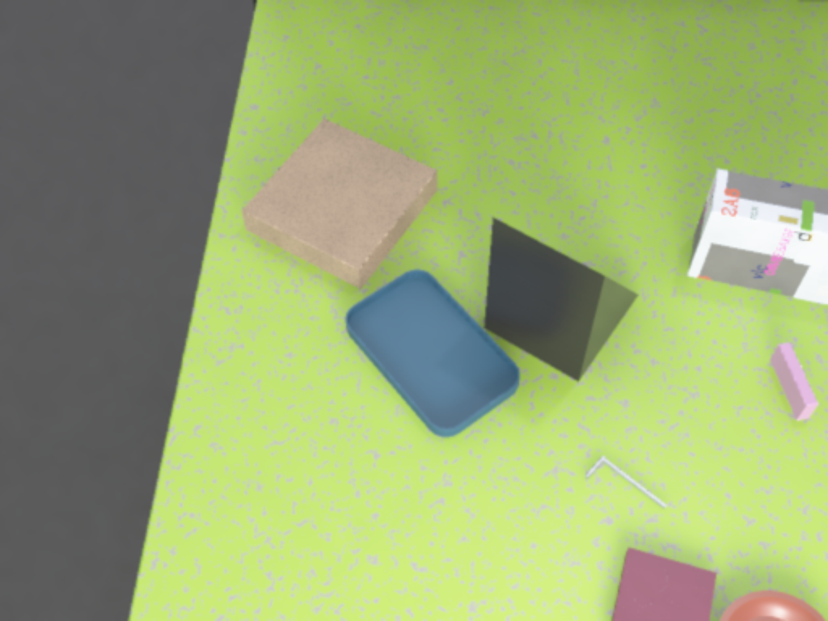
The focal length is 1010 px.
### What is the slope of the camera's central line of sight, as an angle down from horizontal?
about 57 degrees

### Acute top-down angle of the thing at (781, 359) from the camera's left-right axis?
about 79 degrees

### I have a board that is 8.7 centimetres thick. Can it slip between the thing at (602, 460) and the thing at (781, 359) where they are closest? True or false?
true

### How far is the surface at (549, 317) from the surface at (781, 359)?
about 19.2 centimetres

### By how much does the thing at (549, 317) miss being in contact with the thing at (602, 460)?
about 6.6 centimetres

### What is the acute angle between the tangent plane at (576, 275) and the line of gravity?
about 0 degrees

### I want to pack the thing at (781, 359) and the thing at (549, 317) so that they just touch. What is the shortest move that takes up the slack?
about 11.7 centimetres

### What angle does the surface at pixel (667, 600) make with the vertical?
about 90 degrees

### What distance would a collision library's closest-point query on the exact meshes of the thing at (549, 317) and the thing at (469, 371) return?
about 0.6 centimetres

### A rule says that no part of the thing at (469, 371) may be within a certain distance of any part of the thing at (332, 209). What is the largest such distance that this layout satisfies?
about 1.6 centimetres

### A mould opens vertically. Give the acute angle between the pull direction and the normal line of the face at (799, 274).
about 90 degrees

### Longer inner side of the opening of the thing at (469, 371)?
about 13.7 centimetres

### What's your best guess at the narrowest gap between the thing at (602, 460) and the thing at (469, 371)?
about 8.4 centimetres

